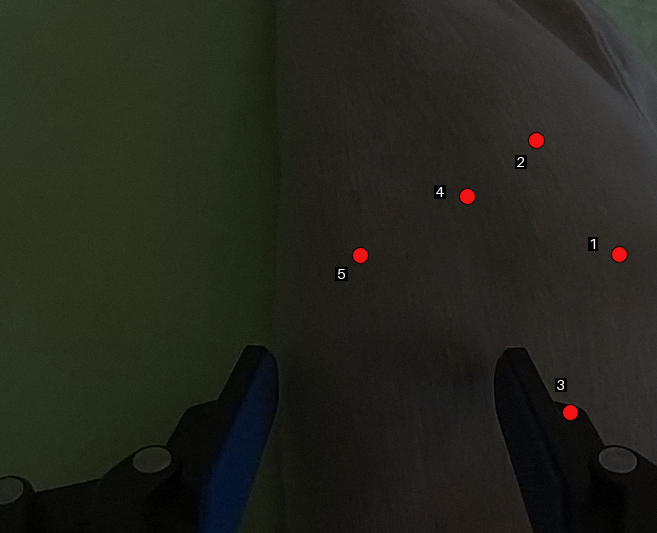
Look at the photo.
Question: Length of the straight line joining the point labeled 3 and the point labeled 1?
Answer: ~92 millimetres

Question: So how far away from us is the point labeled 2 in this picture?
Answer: Its depth is about 155 millimetres.

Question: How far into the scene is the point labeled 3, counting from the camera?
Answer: Roughly 89 millimetres.

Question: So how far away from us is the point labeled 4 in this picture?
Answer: The camera is 140 millimetres from the point labeled 4.

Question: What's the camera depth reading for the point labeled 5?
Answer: Close to 132 millimetres.

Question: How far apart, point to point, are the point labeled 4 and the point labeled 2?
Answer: Somewhere around 37 millimetres.

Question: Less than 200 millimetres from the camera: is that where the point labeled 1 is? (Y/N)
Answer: Y

